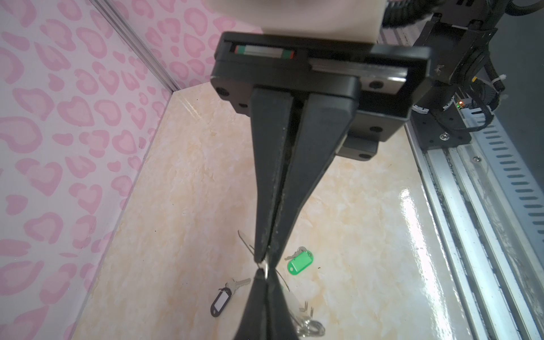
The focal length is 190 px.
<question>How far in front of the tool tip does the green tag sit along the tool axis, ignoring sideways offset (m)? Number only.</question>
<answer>0.165</answer>
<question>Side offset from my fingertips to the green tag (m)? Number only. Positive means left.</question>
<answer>-0.070</answer>
